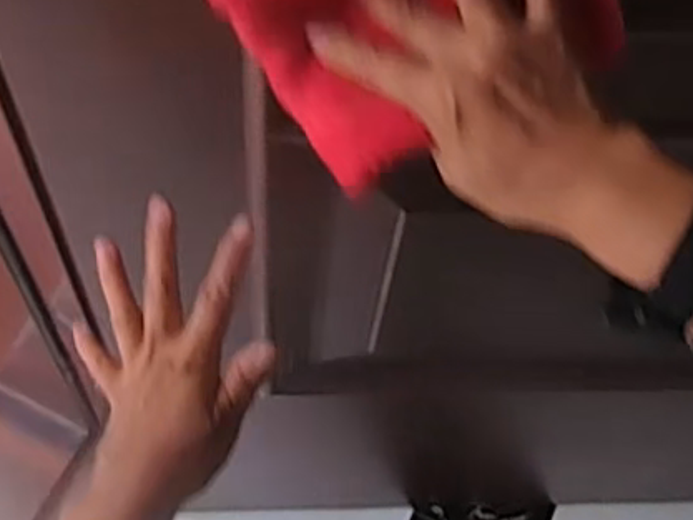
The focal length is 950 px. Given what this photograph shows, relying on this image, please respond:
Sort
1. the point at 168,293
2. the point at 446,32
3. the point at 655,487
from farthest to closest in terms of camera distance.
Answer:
the point at 655,487
the point at 168,293
the point at 446,32

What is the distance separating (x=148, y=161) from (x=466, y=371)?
793 millimetres

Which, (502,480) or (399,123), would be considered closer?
(399,123)

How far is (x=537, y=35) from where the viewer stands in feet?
1.468

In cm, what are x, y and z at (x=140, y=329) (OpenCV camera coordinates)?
(-11.9, 4.1, 54.6)

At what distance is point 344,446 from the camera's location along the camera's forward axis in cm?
149.9

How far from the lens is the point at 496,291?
1451 mm

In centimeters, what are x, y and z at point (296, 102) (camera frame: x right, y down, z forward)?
(-2.6, -8.1, 48.8)

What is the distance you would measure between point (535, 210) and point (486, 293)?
1.014 m

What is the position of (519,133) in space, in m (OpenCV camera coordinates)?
(0.080, -0.058, 0.441)

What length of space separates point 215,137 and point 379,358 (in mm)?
725

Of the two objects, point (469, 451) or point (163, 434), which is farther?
point (469, 451)

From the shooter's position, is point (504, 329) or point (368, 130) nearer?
point (368, 130)

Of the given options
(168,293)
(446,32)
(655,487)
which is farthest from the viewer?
(655,487)

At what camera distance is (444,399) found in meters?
1.493

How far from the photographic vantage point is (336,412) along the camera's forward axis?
1.498 m

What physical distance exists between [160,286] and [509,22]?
0.241 m

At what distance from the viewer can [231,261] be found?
20.41 inches

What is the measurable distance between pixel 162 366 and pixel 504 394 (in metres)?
1.031

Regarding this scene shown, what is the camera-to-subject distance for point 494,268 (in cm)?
144.5

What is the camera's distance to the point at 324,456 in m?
1.496

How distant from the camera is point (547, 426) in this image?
4.858 ft

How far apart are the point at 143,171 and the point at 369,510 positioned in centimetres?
83.5
